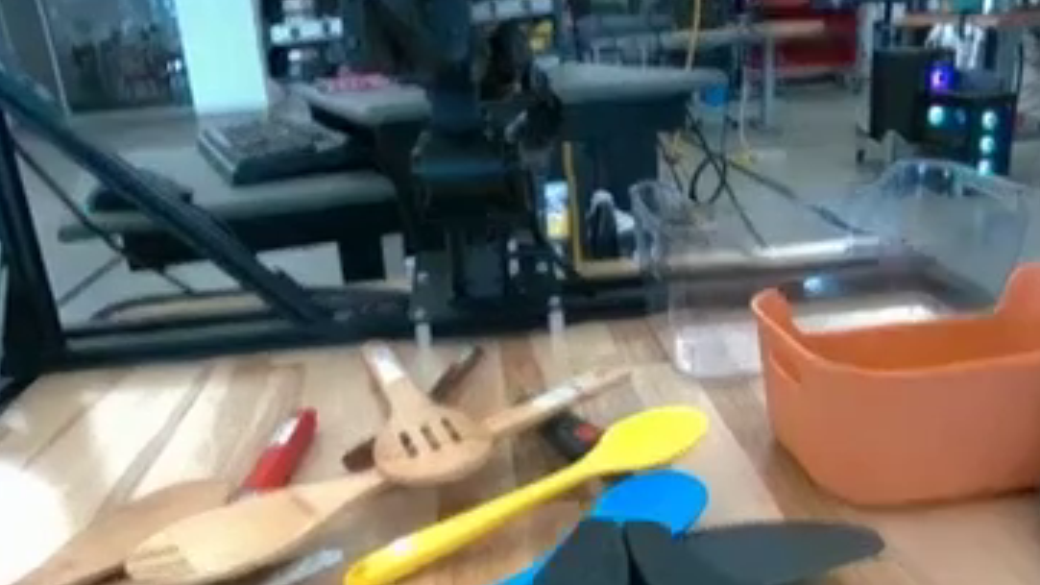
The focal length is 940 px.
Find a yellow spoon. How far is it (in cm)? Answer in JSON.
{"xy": [652, 436], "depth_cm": 48.5}
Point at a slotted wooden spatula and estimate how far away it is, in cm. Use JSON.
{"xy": [240, 537], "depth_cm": 43.9}
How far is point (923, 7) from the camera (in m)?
4.952
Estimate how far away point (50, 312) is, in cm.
73.7
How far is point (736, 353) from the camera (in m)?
0.639
